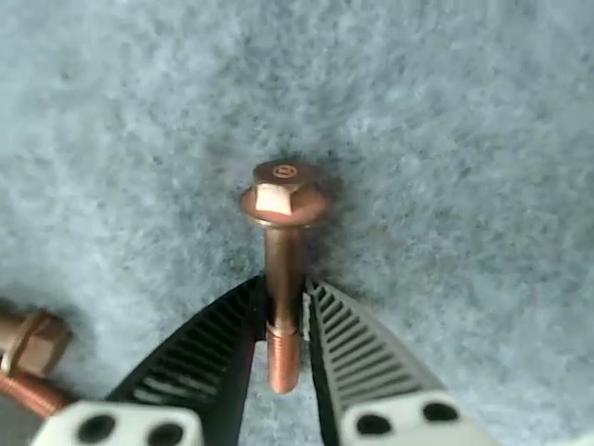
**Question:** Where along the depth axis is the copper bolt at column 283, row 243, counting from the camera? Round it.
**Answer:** 10 cm

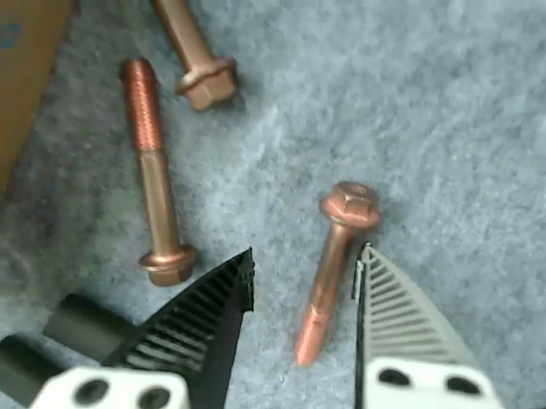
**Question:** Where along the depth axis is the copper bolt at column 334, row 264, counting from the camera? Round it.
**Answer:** 14 cm

